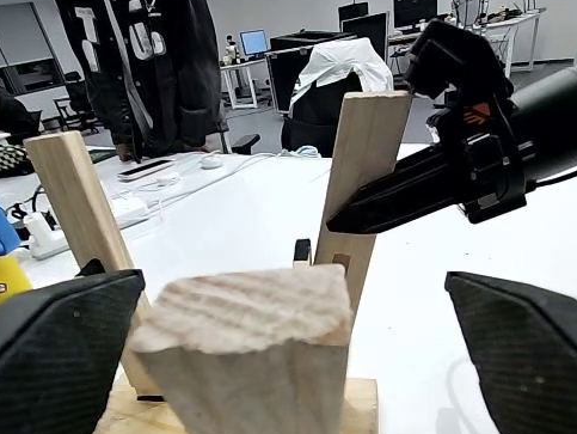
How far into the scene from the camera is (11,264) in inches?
17.86

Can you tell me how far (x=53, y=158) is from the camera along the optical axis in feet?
0.70

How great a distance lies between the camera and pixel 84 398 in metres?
0.07

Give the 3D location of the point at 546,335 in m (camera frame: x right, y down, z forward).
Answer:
(0.044, 0.020, 0.060)

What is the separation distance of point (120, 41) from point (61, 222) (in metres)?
0.95

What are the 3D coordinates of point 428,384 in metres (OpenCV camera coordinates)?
(0.111, 0.132, 0.274)

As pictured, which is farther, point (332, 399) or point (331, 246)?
point (331, 246)

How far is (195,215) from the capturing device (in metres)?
0.65

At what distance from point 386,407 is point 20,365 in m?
0.27

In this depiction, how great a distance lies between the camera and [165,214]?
680mm

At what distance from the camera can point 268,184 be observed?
0.74m

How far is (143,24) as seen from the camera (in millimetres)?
1002

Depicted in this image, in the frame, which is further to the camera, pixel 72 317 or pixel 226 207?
pixel 226 207

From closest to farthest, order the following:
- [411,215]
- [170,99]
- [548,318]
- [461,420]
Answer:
1. [548,318]
2. [411,215]
3. [461,420]
4. [170,99]

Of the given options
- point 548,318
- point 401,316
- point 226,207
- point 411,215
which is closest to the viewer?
point 548,318

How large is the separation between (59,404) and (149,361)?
0.02 meters

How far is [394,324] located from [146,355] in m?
0.32

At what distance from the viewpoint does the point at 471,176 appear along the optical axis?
0.19 metres

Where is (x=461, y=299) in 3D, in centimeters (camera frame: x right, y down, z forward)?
(4.4, 2.1, 9.1)

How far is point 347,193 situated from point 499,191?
0.08 metres

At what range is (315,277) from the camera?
0.08 metres

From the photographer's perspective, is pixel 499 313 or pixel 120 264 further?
pixel 120 264

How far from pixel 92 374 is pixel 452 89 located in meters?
0.20
